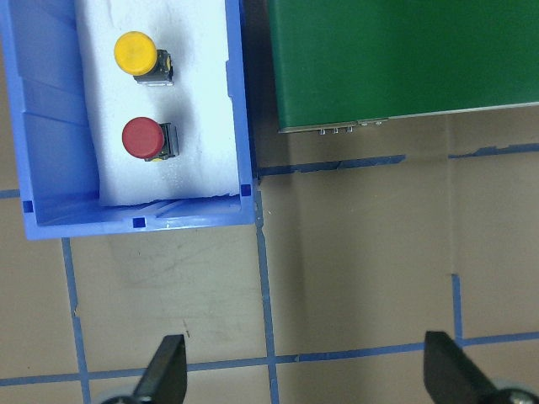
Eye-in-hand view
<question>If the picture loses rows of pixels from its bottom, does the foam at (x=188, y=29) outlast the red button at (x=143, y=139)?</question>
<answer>Yes</answer>
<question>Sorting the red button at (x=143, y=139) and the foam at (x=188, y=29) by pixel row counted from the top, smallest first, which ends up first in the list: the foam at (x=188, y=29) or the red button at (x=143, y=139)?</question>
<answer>The foam</answer>
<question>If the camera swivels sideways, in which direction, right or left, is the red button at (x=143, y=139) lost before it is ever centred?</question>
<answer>Right</answer>
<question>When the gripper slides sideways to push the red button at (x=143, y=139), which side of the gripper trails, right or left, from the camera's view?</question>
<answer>Right</answer>
